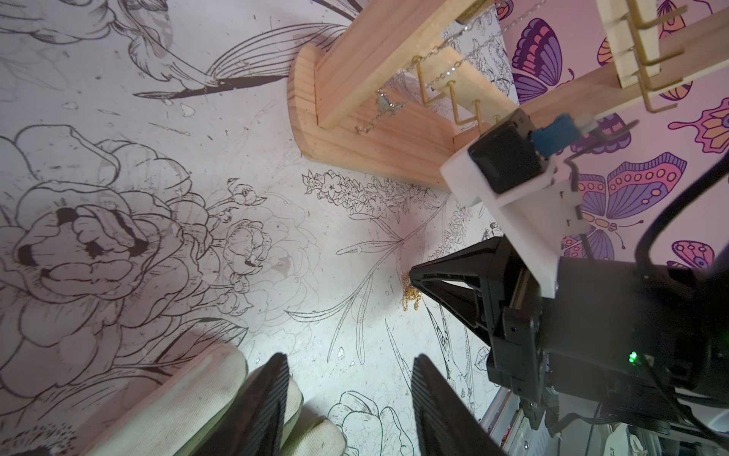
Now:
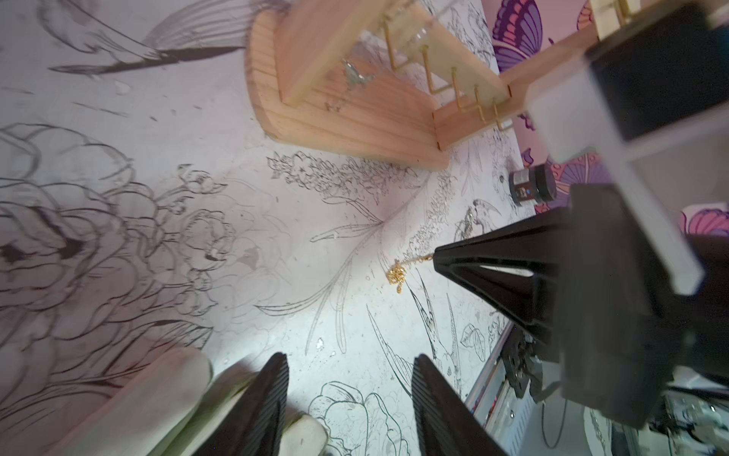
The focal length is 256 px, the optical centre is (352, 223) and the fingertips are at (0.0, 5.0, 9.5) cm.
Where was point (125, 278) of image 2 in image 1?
[179, 277]
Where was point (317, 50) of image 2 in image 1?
[355, 83]
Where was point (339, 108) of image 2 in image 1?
[368, 132]
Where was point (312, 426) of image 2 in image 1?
[332, 431]
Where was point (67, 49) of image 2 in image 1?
[147, 78]
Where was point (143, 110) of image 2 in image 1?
[202, 129]
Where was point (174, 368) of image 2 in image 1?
[216, 362]
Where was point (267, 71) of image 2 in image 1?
[306, 98]
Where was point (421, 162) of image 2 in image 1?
[441, 184]
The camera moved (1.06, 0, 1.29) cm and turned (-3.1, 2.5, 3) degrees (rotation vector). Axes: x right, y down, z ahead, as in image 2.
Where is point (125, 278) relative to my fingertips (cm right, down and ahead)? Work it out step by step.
In image 1: (179, 277)
Lens distortion: small
With the camera's turn undone = (179, 277) rotated by (3.1, -2.5, -3) degrees = (167, 274)
Shift in x = 167 − 125 = 42 px
Pixels from centre = 167 − 352 = -185 px
Depth = (focal length × move right − pixels from centre × move ahead) ÷ shift = (256 × 1.06 − (-185) × 1.29) ÷ 42 = (271.36 − (-238.65)) ÷ 42 = 510.01 ÷ 42 = 12.1 cm
Right of the camera ≈ -10.8 cm
Down from the camera ≈ 2.4 cm
From the fingertips = (right, down, depth) − fingertips = (-10.8, 2.4, 12.1) − (0.0, 5.0, 9.5) = (-10.8, -2.6, 2.6) cm
Between the fingers? no
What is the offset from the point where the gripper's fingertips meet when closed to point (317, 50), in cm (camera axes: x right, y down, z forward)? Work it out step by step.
In image 1: (355, 83)
Lens distortion: small
With the camera's turn undone = (355, 83) rotated by (3.1, -2.5, -3) degrees = (336, 65)
Shift in x = 336 − 317 = 19 px
Pixels from centre = 336 − 352 = -16 px
Depth = (focal length × move right − pixels from centre × move ahead) ÷ shift = (256 × 1.06 − (-16) × 1.29) ÷ 19 = (271.36 − (-20.64)) ÷ 19 = 292 ÷ 19 = 15.4 cm
Right of the camera ≈ -2.1 cm
Down from the camera ≈ -9.8 cm
From the fingertips = (right, down, depth) − fingertips = (-2.1, -9.8, 15.4) − (0.0, 5.0, 9.5) = (-2.1, -14.8, 5.9) cm
Between the fingers? no
